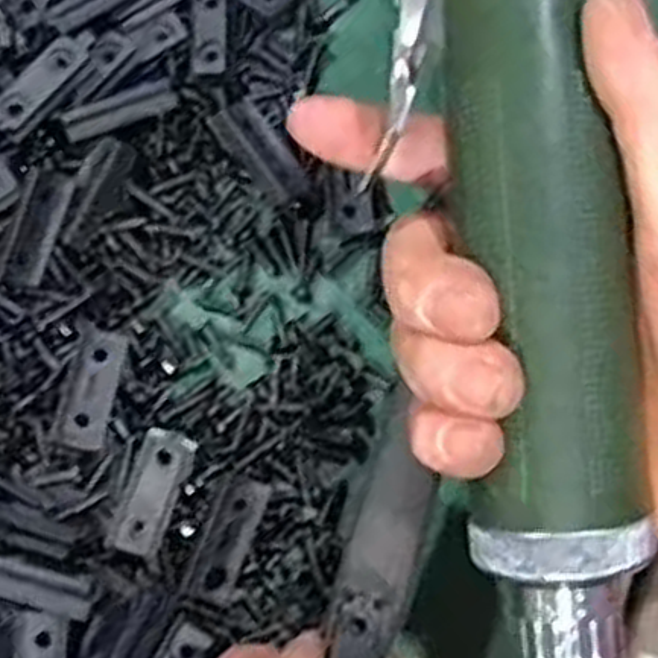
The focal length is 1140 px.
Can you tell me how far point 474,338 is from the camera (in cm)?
24.6

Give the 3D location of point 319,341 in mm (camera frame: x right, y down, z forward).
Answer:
(-3, 3, 348)

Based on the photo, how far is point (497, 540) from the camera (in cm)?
25.4

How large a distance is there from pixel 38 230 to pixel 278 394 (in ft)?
0.287

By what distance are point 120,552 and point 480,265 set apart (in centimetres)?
13.7

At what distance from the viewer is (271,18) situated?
36.5 centimetres

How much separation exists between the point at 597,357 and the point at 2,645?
0.592ft

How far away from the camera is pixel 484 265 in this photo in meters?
0.251

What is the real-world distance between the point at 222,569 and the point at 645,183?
15.9cm

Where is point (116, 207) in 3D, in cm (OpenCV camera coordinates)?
(-6.5, -3.7, 35.1)

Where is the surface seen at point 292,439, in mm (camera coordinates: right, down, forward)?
(-10, 32, 340)

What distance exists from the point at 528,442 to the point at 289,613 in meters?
0.110

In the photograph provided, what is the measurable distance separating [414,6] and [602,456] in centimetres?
11.0

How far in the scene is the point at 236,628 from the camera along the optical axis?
12.82 inches

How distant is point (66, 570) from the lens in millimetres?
320

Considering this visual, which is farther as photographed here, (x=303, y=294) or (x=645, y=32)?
(x=303, y=294)

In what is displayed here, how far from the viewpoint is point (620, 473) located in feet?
0.827

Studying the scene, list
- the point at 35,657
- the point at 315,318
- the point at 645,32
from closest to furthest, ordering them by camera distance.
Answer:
the point at 645,32
the point at 35,657
the point at 315,318

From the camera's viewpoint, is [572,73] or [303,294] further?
[303,294]

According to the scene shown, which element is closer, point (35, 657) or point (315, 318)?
point (35, 657)

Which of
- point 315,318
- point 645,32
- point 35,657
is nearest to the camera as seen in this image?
point 645,32

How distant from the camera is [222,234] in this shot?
35.7 cm

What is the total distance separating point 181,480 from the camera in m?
0.331
